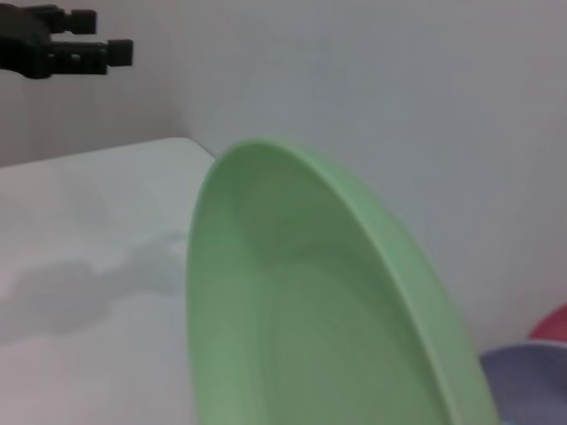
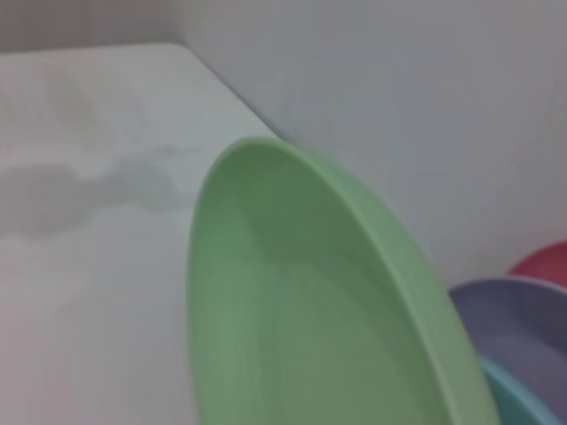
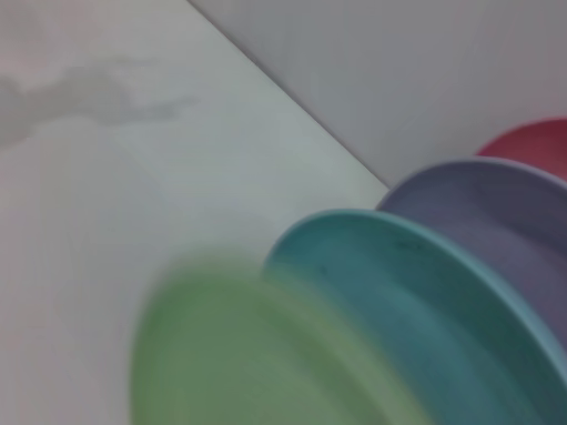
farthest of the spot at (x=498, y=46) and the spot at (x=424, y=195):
The spot at (x=498, y=46)
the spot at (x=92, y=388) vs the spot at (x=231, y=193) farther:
The spot at (x=231, y=193)
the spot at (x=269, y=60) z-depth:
656mm
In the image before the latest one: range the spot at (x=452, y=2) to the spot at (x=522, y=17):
62mm
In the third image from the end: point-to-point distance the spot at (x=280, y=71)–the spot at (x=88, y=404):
363mm
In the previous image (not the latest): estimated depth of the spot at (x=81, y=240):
564mm
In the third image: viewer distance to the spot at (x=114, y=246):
463mm
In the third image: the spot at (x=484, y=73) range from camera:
465mm
